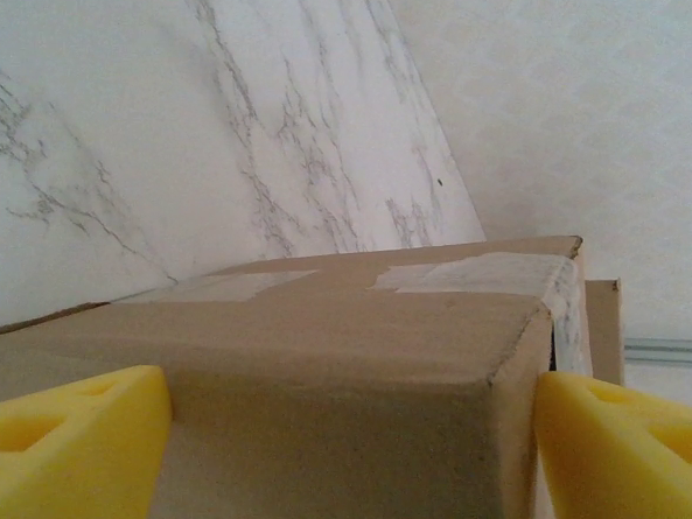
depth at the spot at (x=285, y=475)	8.4 centimetres
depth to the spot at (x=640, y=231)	57.3 centimetres
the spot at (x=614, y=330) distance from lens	45.0 centimetres
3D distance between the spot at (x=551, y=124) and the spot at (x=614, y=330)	22.1 centimetres
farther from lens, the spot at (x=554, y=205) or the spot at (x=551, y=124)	the spot at (x=554, y=205)
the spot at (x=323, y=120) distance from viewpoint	32.0 centimetres
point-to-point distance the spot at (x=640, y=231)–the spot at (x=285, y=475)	62.5 centimetres
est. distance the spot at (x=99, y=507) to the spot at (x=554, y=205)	59.9 centimetres
